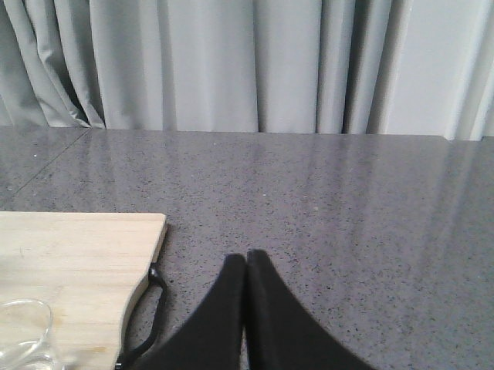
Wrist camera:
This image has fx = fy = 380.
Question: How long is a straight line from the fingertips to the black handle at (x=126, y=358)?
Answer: about 7.8 inches

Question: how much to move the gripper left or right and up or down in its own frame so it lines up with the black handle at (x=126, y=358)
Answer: 3.4 inches to the left, 5.6 inches down

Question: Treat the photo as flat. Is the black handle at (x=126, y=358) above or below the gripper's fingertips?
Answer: below

